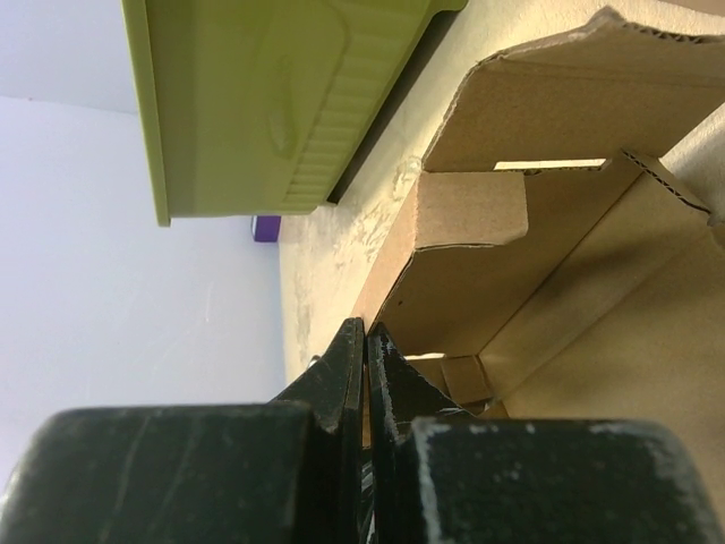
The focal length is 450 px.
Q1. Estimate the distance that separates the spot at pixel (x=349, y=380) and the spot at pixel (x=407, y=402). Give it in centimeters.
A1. 1.7 centimeters

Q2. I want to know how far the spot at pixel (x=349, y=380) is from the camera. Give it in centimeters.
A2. 9.3 centimeters

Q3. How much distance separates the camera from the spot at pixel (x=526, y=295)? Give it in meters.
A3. 0.182 meters

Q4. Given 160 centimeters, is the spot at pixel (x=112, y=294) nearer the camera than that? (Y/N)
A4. Y

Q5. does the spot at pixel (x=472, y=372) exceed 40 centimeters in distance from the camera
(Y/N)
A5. N

